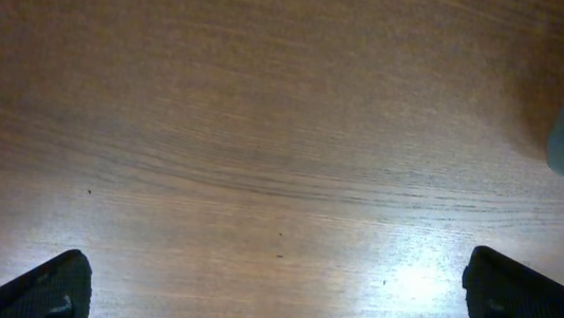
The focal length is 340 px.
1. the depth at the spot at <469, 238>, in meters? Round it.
Approximately 0.31 meters
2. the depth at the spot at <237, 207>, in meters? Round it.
Approximately 0.28 meters
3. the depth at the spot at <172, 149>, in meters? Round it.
Approximately 0.26 meters
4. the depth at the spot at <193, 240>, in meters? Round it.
Approximately 0.29 meters
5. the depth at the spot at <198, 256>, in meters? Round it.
Approximately 0.29 meters
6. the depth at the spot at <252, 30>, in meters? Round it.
Approximately 0.23 meters
